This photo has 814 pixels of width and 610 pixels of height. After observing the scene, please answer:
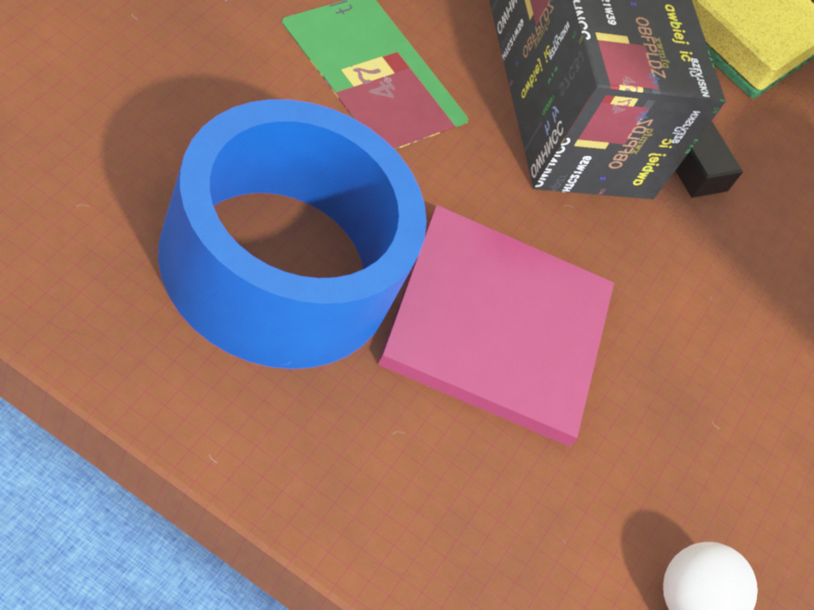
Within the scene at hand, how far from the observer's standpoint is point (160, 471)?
536 millimetres

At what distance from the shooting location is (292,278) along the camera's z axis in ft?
1.775

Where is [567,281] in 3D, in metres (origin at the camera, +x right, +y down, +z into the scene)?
(0.071, -0.010, 0.637)

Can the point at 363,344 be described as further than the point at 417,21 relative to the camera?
No

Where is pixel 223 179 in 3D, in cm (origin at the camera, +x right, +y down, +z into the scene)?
(-7.5, -5.1, 59.6)

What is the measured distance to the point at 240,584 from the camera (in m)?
1.261

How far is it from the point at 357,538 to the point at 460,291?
0.408ft

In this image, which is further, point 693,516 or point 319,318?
point 693,516

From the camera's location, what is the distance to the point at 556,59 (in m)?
0.655

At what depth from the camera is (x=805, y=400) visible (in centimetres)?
65.3

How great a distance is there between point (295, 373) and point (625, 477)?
0.143 meters

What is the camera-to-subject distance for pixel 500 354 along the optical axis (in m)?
0.603

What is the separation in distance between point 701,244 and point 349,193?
0.182 metres

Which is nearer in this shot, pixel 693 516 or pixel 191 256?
pixel 191 256

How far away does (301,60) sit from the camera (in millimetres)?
671

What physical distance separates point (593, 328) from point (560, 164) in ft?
0.264

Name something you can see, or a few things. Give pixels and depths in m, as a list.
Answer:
- card [375,71]: 0.681 m

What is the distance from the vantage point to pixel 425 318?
60.2 centimetres
